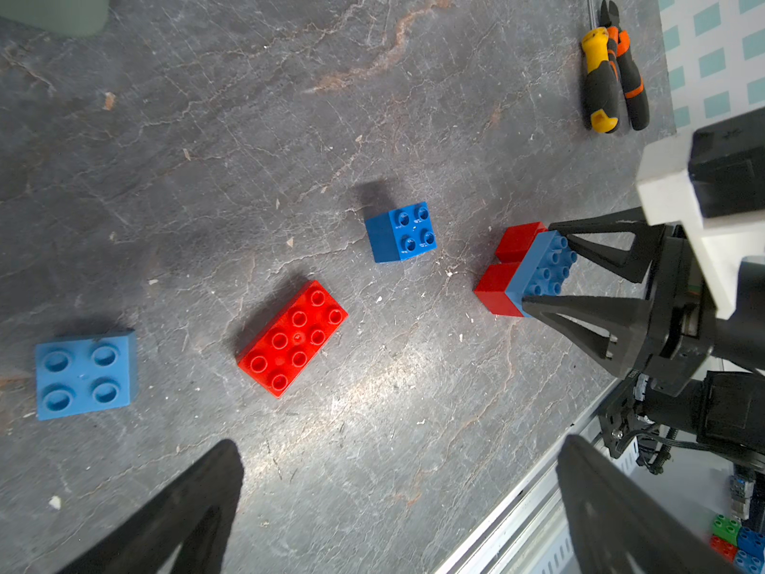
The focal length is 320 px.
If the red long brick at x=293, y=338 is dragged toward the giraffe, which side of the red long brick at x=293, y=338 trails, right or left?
left
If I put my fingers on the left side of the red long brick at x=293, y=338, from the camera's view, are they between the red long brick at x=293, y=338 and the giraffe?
no
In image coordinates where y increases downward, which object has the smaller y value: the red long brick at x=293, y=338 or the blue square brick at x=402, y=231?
the blue square brick
